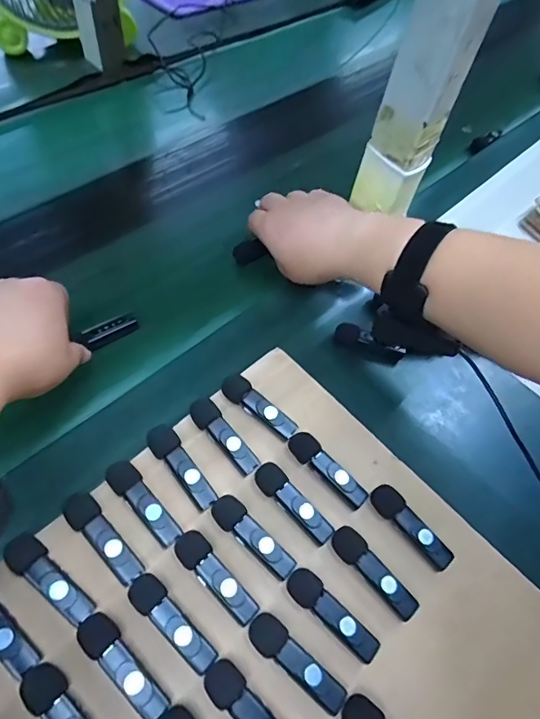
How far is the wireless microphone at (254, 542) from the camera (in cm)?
29.9
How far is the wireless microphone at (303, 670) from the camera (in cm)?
27.0
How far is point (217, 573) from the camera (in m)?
0.278
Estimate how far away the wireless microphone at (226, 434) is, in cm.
33.1
